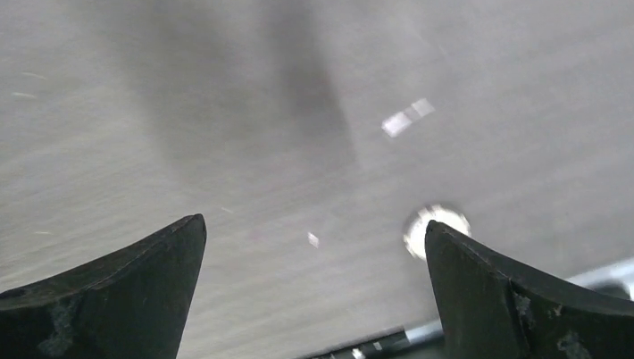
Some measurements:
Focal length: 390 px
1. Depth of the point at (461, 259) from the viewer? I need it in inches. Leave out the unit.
4.4
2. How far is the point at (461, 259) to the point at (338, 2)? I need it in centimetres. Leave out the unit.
12.9
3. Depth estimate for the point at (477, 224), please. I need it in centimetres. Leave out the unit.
24.0
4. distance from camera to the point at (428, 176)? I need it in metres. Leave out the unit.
0.222
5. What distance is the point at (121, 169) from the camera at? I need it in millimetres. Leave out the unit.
207
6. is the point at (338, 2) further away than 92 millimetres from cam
Yes
